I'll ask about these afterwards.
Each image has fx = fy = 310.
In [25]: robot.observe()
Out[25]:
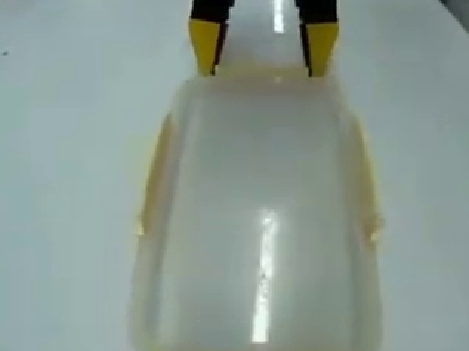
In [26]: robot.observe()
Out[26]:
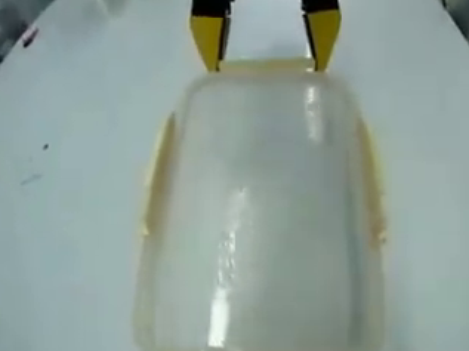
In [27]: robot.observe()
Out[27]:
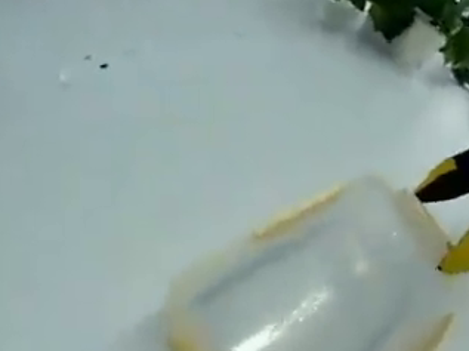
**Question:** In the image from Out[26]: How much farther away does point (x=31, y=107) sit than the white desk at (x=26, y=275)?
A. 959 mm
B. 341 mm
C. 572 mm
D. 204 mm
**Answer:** D. 204 mm

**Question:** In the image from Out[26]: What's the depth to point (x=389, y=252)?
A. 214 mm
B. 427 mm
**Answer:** A. 214 mm

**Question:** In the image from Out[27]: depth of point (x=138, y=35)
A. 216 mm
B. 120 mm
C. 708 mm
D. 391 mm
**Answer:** D. 391 mm

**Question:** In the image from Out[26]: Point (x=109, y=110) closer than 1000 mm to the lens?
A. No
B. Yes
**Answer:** B. Yes

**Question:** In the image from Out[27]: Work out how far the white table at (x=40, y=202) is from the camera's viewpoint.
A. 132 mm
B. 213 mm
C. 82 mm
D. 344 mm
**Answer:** B. 213 mm

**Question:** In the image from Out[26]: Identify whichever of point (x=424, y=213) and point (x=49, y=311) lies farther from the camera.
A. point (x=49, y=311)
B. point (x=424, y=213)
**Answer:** A. point (x=49, y=311)

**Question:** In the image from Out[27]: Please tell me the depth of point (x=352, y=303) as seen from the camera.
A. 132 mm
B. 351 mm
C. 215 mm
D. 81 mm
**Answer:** C. 215 mm

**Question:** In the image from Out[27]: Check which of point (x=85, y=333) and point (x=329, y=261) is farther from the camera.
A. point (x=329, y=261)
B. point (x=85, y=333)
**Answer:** A. point (x=329, y=261)

